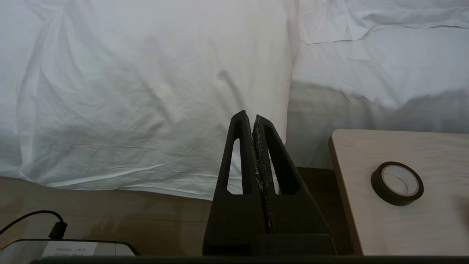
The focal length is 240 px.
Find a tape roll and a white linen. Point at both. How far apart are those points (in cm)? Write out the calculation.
Tape roll: pixel (396, 182), depth: about 30.4 cm
White linen: pixel (145, 70), depth: about 30.3 cm
Difference in the image plane: about 35.4 cm
Depth difference = 30.4 - 30.3 = 0.1 cm
Total distance = sqrt(difference in the image plane^2 + depth difference^2) = sqrt(35.4^2 + 0.1^2) = 35.4 cm
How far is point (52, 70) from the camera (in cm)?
32.1
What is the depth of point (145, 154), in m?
0.359
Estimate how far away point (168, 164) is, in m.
0.368
